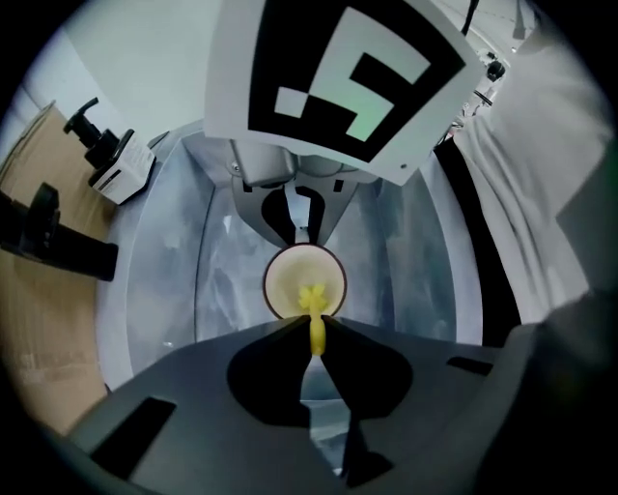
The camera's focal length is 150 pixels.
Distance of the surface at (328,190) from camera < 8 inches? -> Yes.
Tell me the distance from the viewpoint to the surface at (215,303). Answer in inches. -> 8.5 inches.
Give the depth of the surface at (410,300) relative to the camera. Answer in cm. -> 16.4 centimetres.
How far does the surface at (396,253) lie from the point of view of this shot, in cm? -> 20.2 centimetres.
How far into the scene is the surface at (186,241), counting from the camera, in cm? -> 20.2 centimetres.
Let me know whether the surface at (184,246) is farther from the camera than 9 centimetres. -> Yes.
